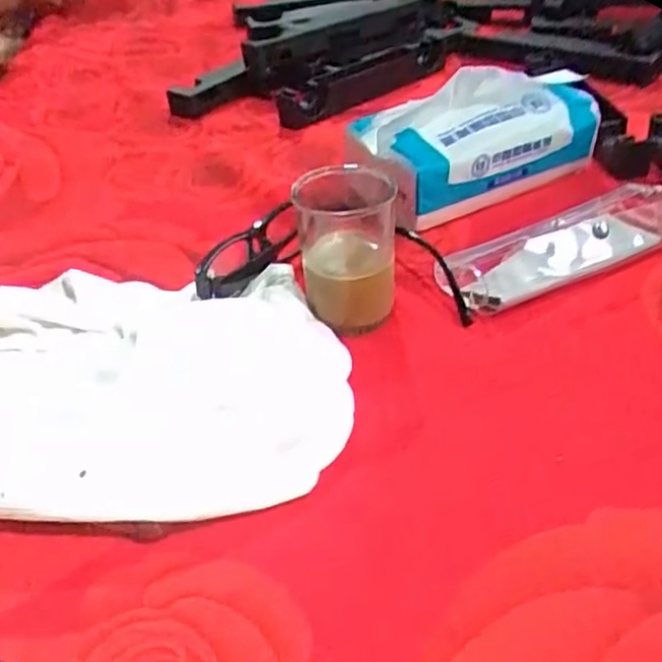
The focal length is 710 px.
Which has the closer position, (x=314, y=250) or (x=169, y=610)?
(x=169, y=610)

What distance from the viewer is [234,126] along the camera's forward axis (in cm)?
61.6

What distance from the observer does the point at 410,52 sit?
2.129ft

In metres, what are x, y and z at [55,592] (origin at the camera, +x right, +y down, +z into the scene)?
(-0.109, 0.104, 0.280)

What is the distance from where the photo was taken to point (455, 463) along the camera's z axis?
313 mm

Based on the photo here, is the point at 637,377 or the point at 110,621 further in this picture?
the point at 637,377

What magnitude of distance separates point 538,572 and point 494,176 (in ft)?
0.887

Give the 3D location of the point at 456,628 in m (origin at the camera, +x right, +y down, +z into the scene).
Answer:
(0.046, 0.108, 0.257)

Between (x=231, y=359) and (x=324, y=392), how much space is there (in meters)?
0.047

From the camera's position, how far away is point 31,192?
1.913 feet

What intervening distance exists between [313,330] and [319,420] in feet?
0.195

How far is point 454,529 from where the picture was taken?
0.287 metres

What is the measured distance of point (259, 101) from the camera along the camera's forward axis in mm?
655

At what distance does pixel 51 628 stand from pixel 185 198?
34.4cm

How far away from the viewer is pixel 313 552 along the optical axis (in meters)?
0.285

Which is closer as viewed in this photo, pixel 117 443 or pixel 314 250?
pixel 117 443

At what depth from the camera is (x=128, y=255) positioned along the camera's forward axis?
0.475m

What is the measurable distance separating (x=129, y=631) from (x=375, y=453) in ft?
0.407

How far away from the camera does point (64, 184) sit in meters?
0.574

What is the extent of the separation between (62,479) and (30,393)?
0.062 m

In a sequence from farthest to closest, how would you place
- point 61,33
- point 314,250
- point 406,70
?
point 61,33
point 406,70
point 314,250

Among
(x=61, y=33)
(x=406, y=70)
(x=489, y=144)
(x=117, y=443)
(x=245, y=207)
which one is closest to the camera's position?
(x=117, y=443)

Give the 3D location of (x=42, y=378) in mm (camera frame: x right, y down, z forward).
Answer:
(-141, 23, 345)
